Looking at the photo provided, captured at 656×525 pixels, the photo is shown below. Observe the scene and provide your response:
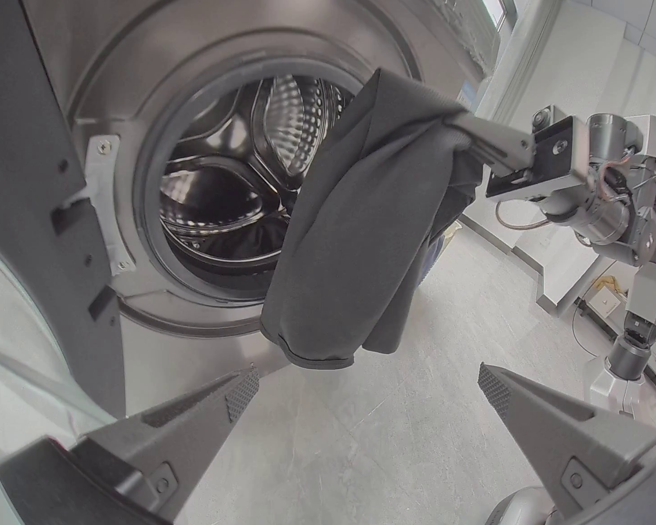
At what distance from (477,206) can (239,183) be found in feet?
7.89

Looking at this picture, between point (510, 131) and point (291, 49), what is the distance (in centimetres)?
18.7

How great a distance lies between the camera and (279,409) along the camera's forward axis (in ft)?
1.63

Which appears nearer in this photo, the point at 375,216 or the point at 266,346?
the point at 375,216

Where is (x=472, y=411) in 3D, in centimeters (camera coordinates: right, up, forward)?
(44.2, -48.7, 58.4)

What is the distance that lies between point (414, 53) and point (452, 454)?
84.6cm

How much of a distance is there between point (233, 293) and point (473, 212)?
255.7cm

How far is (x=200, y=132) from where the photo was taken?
15.05 inches

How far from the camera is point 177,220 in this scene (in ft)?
1.55

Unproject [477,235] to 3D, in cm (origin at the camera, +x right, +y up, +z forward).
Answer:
(156.8, 28.0, 214.7)

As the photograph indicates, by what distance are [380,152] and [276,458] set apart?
0.57 metres

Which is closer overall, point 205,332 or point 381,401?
point 205,332

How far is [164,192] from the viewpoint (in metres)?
0.43

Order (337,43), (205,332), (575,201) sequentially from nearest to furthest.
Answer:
(575,201), (337,43), (205,332)

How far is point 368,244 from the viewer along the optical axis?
0.16 meters

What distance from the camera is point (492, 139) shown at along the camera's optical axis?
12.8 centimetres

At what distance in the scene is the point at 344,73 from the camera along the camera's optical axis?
188 mm

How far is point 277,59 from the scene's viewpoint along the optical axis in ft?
0.50

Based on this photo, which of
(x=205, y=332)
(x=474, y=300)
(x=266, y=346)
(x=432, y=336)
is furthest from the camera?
(x=474, y=300)

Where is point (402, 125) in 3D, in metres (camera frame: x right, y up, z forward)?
(0.046, 0.090, 0.133)

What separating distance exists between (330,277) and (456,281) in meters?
1.27

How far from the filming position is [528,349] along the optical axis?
893 millimetres
